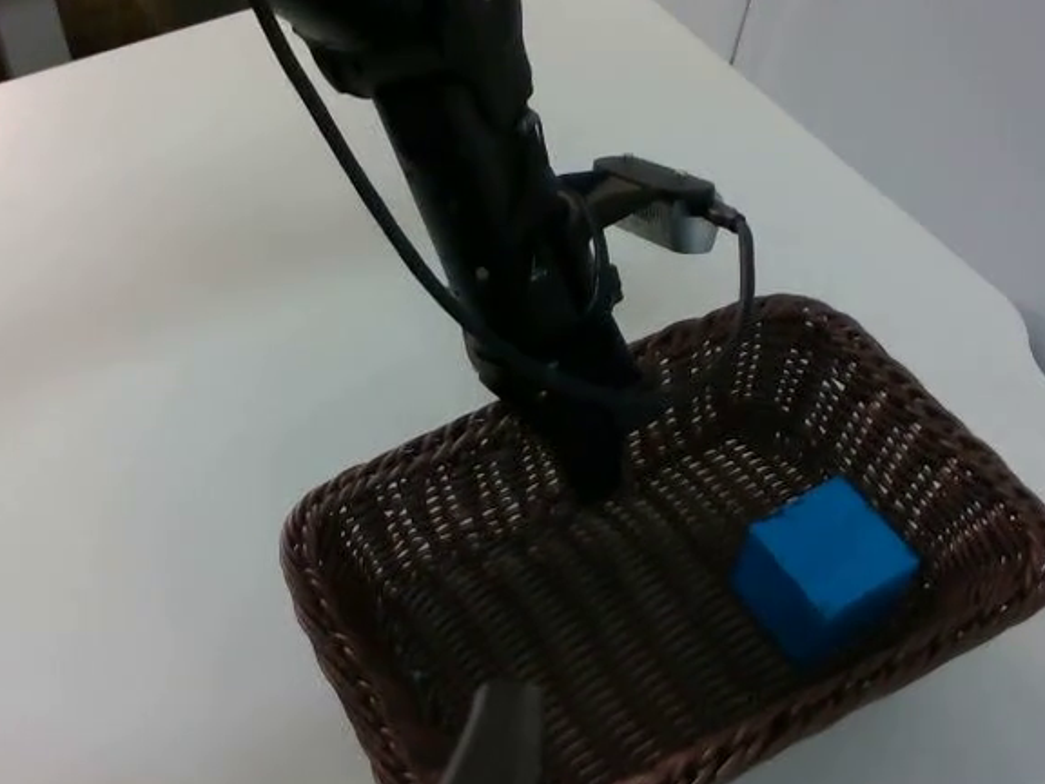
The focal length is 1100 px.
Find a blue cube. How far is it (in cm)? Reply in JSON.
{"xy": [824, 570], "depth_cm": 46.9}
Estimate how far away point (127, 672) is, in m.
0.49
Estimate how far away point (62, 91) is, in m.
0.71
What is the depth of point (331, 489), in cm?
47.5
